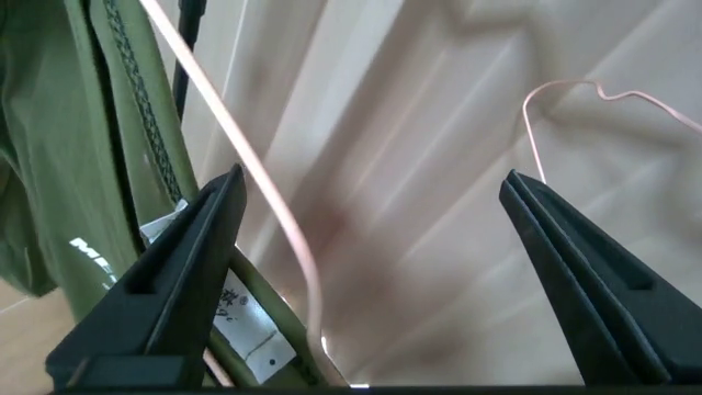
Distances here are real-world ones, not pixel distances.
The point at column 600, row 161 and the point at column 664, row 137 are 6.0 centimeters apart.
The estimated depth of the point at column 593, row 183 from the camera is 42.6 centimeters.
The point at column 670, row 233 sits 40.0 centimeters from the camera.
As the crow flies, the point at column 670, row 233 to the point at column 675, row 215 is 2.2 centimeters.
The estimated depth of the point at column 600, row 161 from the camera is 41.0 centimeters.
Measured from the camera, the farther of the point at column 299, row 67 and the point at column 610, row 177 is the point at column 299, row 67.
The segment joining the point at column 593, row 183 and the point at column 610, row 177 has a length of 1.8 centimeters.
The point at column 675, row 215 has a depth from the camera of 39.3 centimeters.
